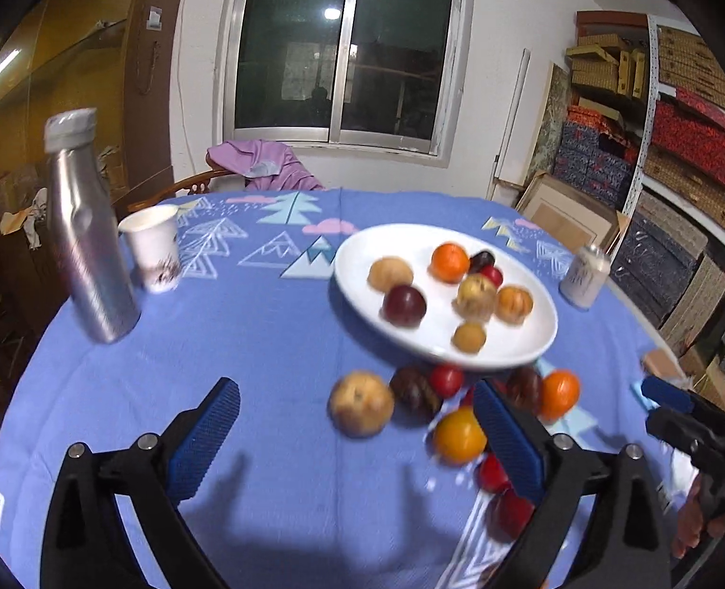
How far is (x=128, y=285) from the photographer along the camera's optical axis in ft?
0.712

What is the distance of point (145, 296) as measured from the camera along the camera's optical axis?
0.874 feet

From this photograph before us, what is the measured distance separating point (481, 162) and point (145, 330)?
1626 mm

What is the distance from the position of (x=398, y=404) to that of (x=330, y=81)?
1.493m

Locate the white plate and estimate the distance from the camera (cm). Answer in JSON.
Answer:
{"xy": [355, 272], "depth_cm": 31.7}

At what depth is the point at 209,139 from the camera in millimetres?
1089

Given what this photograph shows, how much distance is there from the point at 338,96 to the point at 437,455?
1.479m

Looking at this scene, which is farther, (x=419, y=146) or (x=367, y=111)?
(x=419, y=146)

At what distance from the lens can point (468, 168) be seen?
1397 millimetres

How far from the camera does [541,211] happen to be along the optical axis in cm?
128.4

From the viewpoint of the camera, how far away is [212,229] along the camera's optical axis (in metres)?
0.400

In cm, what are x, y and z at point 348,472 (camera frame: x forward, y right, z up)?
(16.3, -0.8, -11.5)

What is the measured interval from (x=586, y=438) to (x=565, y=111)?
181.7 cm

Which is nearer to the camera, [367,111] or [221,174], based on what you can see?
[221,174]

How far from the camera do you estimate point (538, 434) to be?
69 millimetres

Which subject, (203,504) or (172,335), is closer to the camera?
(203,504)

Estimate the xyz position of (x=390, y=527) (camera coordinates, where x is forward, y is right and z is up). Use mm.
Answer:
(134, 18, -140)

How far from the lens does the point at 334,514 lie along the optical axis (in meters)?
0.137
